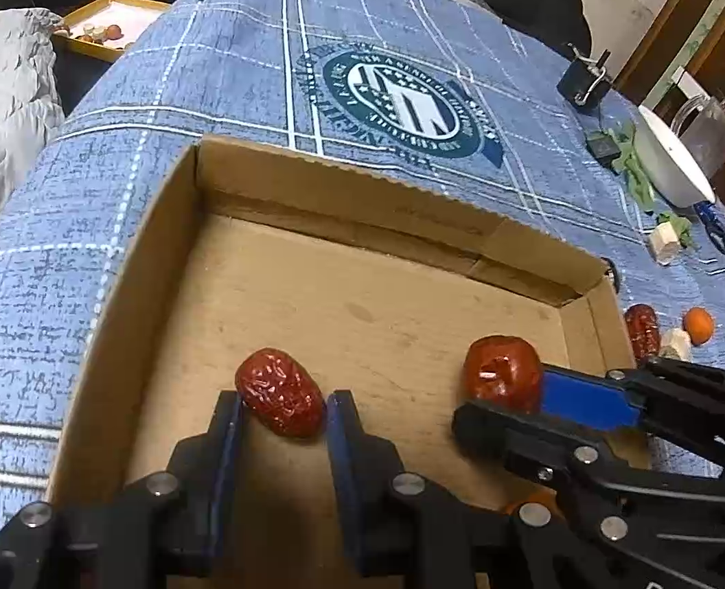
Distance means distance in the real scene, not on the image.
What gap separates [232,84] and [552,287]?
0.202m

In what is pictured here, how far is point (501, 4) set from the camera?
0.986m

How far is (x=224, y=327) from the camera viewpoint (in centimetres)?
13.8

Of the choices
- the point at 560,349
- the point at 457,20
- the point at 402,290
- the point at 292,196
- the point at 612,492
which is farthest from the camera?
the point at 457,20

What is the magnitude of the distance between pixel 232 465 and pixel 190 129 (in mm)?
155

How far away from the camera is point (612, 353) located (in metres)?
0.178

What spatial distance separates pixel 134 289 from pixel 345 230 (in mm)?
91

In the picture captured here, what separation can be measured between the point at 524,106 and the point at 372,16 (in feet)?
0.544

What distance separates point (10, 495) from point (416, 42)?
0.417m

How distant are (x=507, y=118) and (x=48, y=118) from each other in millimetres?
504

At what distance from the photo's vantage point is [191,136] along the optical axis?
17.3 cm

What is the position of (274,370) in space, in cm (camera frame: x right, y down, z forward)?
(-2.5, 2.2, 11.7)

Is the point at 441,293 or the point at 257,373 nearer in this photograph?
the point at 257,373

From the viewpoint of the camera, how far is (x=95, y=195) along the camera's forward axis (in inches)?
5.40

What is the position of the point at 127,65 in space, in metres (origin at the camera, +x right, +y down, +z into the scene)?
(-0.127, -0.133, 0.187)

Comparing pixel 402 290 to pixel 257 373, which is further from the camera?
pixel 402 290

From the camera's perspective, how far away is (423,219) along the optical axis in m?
0.167

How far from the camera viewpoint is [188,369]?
4.96 inches

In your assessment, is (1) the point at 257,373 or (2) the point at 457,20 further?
(2) the point at 457,20

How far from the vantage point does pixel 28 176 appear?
0.136 m

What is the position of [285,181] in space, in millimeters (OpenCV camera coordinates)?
(-27, -41, 148)

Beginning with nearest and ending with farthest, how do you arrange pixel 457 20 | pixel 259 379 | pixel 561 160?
pixel 259 379, pixel 561 160, pixel 457 20

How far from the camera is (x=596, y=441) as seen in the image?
4.08 inches
